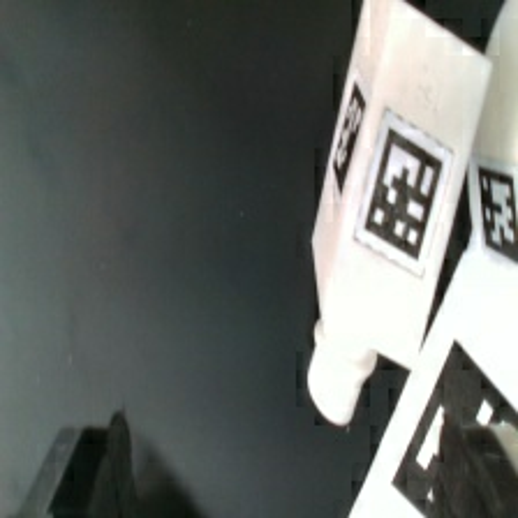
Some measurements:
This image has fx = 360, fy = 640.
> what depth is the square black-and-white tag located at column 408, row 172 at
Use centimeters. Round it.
12
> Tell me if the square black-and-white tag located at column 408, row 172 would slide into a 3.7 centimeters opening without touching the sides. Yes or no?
yes
